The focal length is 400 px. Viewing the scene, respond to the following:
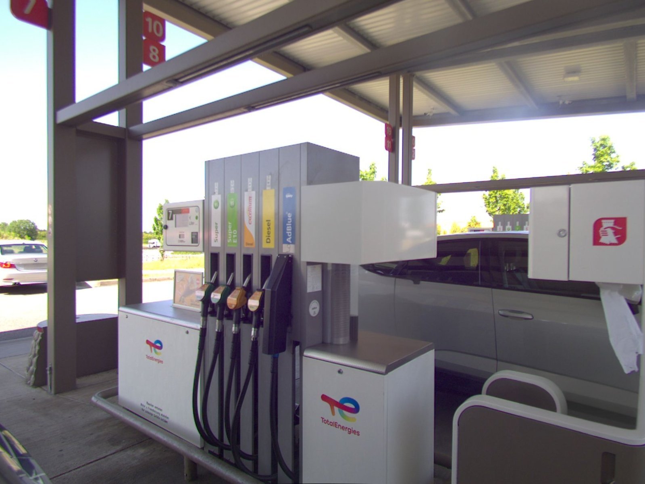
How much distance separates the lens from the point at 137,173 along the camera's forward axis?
450 cm

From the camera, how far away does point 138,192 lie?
4.52m

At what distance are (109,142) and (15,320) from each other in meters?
5.35

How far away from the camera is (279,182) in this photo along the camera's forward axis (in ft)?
7.50

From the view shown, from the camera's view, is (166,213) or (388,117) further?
(166,213)

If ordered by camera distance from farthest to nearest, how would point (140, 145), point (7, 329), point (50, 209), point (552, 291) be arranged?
1. point (7, 329)
2. point (140, 145)
3. point (50, 209)
4. point (552, 291)

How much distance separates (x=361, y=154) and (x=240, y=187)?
850 mm

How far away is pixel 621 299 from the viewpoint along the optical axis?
253cm

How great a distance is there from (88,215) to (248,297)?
22.0ft

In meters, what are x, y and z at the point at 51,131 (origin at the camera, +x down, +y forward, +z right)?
(-1.04, 3.87, -2.60)

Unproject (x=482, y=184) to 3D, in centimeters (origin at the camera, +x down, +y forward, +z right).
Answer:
(-113, 817, 326)

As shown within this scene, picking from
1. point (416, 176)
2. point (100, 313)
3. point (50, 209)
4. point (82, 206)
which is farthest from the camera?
point (100, 313)

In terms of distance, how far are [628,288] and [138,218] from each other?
4505mm

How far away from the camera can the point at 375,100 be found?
171 centimetres

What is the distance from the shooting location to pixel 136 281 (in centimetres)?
450

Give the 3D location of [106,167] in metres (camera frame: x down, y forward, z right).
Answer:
(-0.80, 4.44, -2.39)

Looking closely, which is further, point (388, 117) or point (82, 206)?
point (82, 206)

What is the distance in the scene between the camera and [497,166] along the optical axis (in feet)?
76.5

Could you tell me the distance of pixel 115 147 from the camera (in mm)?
4478

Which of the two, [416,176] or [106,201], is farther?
[106,201]

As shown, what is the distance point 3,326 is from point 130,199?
4880 mm

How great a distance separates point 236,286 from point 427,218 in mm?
12225

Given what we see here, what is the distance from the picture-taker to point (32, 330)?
22.2ft
